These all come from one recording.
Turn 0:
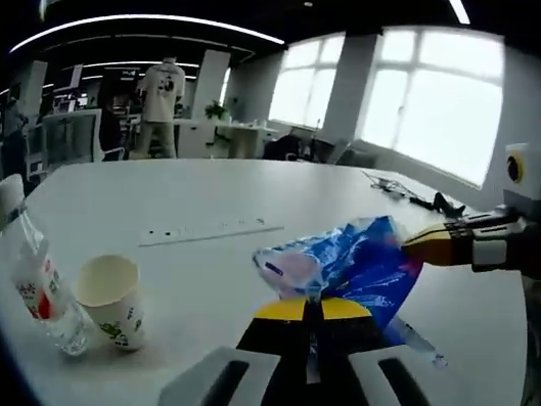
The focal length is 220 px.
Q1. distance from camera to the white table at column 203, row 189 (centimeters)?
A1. 57.6

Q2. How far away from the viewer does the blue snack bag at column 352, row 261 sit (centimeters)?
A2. 14.1

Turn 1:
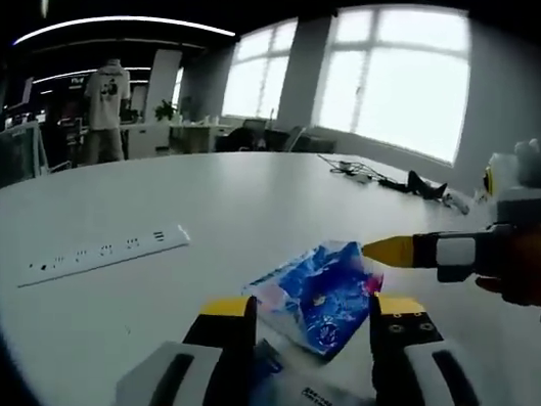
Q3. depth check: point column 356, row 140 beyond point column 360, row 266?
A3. Yep.

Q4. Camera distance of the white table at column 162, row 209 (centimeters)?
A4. 35.4

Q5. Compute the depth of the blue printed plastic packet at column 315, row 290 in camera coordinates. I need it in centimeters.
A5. 18.4

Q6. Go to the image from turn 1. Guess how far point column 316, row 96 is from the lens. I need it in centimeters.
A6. 237.5

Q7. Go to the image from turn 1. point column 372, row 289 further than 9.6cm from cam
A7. Yep.

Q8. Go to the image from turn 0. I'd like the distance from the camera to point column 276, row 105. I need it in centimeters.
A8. 409.5

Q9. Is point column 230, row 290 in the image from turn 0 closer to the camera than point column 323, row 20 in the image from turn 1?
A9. Yep.

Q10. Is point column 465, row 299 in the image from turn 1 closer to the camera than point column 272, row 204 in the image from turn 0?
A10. Yep.

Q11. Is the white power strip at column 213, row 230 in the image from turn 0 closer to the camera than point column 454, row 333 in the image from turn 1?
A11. Nope.

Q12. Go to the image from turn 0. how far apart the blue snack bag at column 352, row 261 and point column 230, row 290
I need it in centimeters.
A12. 18.5

